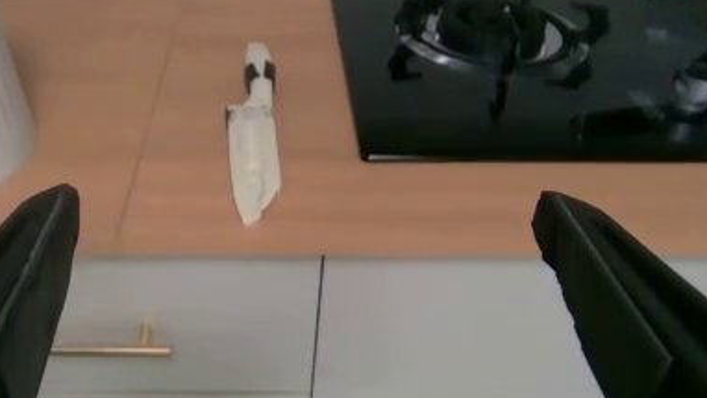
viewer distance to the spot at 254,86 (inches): 22.6
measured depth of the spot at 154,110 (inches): 22.3
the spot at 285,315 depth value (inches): 20.4
